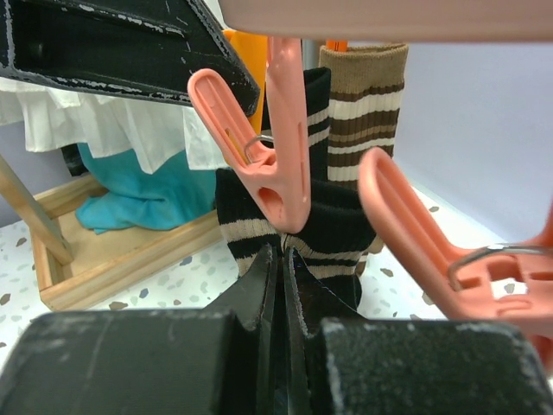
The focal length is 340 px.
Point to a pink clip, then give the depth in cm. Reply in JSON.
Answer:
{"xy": [281, 173], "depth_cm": 9.8}

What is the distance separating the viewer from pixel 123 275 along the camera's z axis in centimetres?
46.3

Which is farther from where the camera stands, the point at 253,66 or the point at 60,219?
the point at 60,219

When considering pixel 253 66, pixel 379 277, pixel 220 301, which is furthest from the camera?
pixel 379 277

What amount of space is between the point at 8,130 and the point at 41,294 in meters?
0.29

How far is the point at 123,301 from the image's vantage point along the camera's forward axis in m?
0.46

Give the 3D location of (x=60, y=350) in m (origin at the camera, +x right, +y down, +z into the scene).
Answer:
(-0.021, 0.013, 0.032)

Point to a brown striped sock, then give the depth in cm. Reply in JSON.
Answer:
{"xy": [359, 104], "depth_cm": 25.7}

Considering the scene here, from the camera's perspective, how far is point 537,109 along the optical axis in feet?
1.37

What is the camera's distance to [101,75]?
0.375 feet

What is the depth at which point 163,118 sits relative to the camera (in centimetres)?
39.8

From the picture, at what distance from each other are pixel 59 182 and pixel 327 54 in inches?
22.91

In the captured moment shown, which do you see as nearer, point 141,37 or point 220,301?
point 220,301

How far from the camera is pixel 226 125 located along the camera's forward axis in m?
0.10

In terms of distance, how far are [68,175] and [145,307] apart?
32.6cm

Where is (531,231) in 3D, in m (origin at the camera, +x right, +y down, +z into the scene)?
(0.350, 0.026, 0.473)

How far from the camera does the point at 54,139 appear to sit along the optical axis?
1.449 feet

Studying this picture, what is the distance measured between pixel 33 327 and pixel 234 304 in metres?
0.05

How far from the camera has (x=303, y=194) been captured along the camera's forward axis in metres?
0.10
